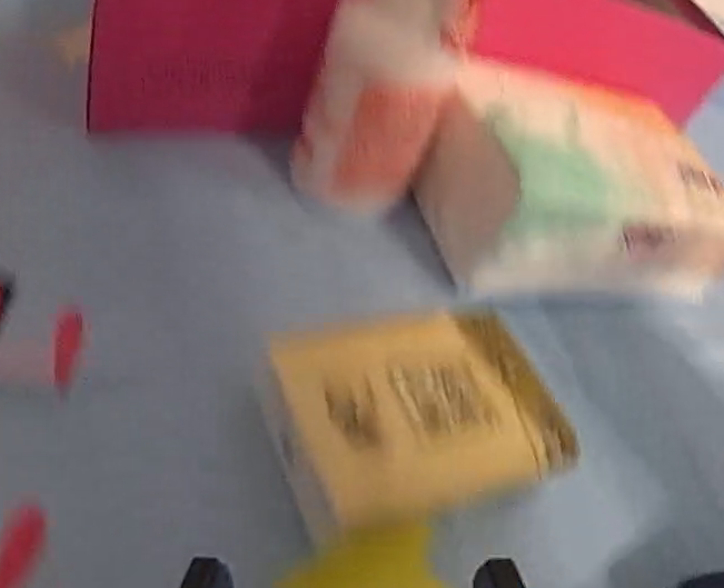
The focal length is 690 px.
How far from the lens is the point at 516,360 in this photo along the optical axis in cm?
18.9

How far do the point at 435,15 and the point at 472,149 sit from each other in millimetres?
50

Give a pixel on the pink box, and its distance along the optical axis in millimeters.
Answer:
(211, 8), 216 millimeters

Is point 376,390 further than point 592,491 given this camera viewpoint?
No

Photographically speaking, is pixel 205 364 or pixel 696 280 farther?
pixel 696 280

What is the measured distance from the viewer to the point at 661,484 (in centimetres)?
20.8

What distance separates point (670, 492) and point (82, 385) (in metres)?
0.187

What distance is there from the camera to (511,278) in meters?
0.231

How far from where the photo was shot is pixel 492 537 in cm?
17.6

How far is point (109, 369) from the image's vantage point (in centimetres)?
17.7

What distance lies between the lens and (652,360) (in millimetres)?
249

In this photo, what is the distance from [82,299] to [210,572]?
0.117 meters

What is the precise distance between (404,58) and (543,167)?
0.179 ft

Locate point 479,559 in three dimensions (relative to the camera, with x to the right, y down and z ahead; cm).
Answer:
(3.2, 7.0, 17.0)

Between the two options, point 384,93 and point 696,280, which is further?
point 696,280

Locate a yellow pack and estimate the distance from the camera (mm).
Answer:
(416,408), 167 mm

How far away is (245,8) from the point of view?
0.220 m

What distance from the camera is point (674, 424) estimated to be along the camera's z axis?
23.0cm

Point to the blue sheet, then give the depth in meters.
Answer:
(111, 420), 0.166 meters

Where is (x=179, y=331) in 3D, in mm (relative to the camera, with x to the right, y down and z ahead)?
(-52, 10, 193)
